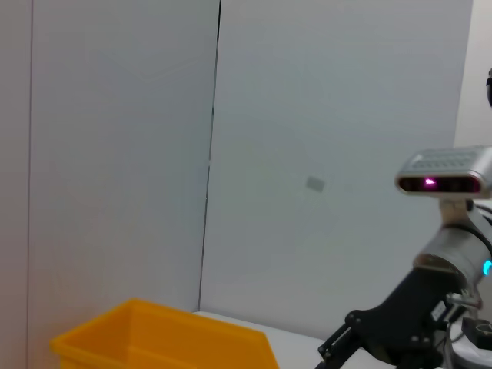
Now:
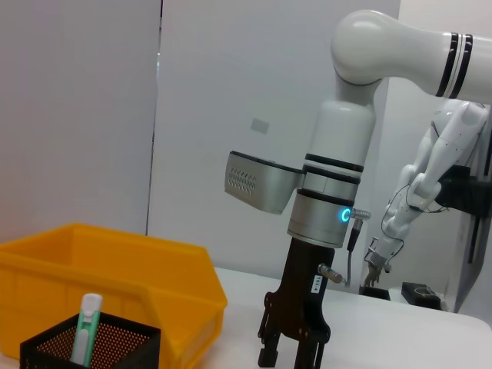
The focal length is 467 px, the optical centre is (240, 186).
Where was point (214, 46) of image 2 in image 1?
[267, 105]
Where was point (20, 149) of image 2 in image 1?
[82, 229]
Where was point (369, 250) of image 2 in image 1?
hidden
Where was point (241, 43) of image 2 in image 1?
[296, 101]
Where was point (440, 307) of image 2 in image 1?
out of view
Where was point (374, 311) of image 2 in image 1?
out of view
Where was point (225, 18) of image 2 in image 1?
[279, 77]
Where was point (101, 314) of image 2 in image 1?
out of view
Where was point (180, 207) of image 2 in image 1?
[234, 264]
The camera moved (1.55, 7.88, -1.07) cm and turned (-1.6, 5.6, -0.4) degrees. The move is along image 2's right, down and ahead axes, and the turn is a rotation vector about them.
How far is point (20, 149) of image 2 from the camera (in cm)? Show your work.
Match in image 1: (82, 229)
Lens distortion: small
Corrected for the turn = (82, 229) rotated by (1.6, -5.6, 0.4) degrees = (29, 216)
Shift in y = 216 - 149 = 67 px
Pixels from centre = 216 - 186 = 30 px
Depth = (focal length * move down - pixels from centre * move ahead) / shift = (467 * 7.88 - 30 * (-1.07)) / 67 = (3679.96 - (-32.1)) / 67 = 3712.06 / 67 = 55.4 cm
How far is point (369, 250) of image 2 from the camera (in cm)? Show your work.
Match in image 1: hidden, so can't triangulate
Depth by eye ~ 199.4 cm
